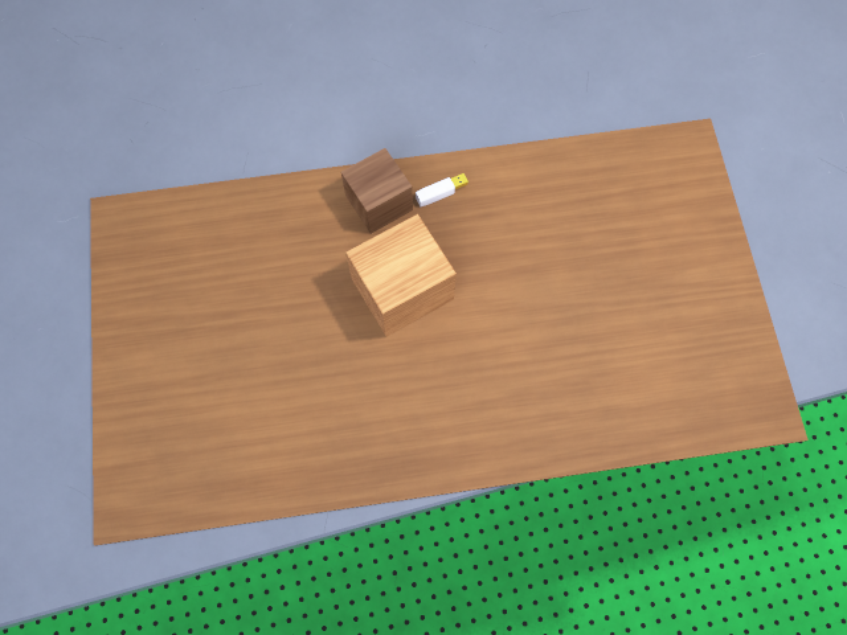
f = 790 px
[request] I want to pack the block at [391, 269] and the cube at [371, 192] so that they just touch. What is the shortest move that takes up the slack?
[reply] 0.026 m
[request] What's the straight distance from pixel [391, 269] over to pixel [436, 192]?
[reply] 0.095 m
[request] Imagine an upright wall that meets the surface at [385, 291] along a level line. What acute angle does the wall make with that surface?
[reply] 90°
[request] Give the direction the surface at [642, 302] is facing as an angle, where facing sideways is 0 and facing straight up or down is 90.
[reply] 90°
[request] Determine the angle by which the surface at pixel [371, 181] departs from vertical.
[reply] 90°
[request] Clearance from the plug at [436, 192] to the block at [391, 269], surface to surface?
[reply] 0.031 m
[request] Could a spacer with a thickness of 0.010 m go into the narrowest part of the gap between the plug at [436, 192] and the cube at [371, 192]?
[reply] no
